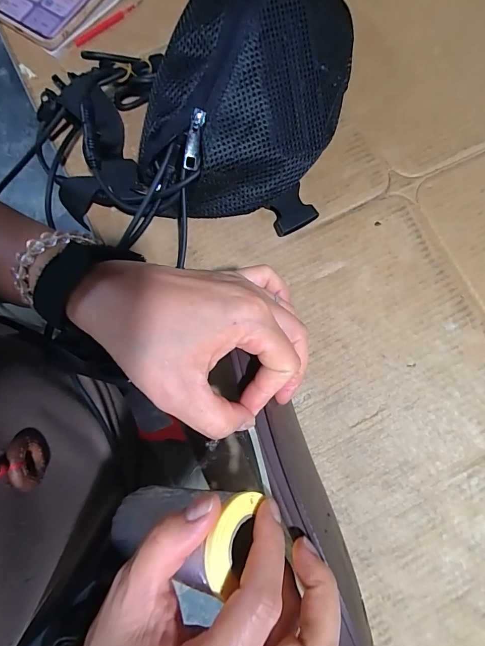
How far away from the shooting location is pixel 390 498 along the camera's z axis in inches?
11.00

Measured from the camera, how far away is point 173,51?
10.83 inches

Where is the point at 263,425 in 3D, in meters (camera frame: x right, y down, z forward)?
(0.013, 0.062, 0.212)

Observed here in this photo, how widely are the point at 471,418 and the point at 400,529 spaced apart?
0.106 m

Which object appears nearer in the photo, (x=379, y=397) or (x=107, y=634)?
(x=107, y=634)

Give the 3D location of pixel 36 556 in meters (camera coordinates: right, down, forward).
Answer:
(-0.134, 0.152, 0.238)

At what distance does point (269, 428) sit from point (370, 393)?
12.5 centimetres

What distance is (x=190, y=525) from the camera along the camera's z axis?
16.5cm

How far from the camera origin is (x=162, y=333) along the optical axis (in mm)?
175

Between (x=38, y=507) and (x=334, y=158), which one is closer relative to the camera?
(x=38, y=507)

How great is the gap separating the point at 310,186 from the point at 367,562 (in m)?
0.324

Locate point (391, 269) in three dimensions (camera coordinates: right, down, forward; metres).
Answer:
(0.135, -0.049, 0.311)

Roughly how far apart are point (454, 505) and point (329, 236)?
24.5 cm

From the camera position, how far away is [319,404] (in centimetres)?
29.6

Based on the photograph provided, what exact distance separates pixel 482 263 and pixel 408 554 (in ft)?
0.833

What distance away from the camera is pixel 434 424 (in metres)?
0.286

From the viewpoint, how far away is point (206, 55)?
0.879ft

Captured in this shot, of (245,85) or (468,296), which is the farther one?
(468,296)

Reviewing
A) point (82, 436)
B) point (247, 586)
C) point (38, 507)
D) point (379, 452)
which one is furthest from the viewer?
point (82, 436)

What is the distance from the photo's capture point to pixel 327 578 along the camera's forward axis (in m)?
0.166

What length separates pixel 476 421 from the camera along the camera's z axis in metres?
0.284

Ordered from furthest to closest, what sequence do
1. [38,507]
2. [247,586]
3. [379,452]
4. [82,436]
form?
[82,436] → [379,452] → [38,507] → [247,586]
